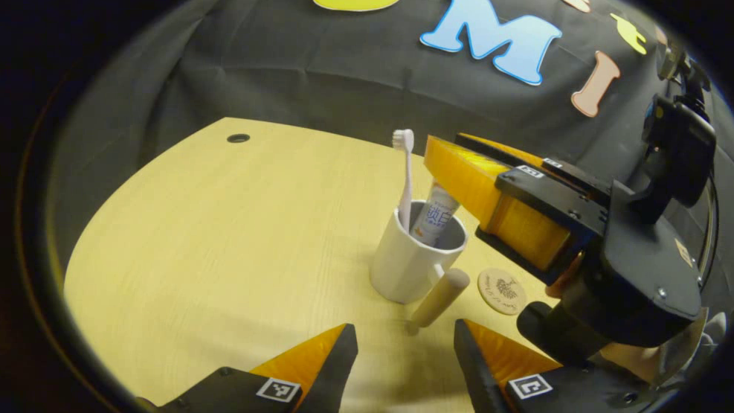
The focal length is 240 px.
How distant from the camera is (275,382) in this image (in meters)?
0.065

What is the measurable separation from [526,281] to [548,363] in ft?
1.136

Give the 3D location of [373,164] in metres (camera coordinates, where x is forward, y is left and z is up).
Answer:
(0.554, -0.014, 0.112)

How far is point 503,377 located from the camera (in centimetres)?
6.2

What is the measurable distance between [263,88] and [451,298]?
75.9 cm

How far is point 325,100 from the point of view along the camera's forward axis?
2.021 feet

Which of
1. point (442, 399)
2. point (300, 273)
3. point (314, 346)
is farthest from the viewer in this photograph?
point (300, 273)

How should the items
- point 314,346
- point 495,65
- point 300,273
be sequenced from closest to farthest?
point 314,346 → point 300,273 → point 495,65

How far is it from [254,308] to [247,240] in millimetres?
108

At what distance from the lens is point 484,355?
8.4 centimetres

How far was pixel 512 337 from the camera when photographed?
0.232 metres

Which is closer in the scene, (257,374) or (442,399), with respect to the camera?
(257,374)

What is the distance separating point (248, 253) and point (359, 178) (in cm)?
28.2

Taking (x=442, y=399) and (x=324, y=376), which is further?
(x=442, y=399)

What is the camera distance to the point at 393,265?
0.240m

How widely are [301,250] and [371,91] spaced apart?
52.4 centimetres

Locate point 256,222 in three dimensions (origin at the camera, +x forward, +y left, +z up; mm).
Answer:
(313, 158, -23)

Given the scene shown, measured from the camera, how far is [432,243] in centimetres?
24.5

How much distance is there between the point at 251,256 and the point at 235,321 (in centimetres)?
9.6

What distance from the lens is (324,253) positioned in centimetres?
30.0

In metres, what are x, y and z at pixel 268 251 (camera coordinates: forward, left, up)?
(0.280, 0.127, -0.061)

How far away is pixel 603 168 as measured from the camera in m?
0.481
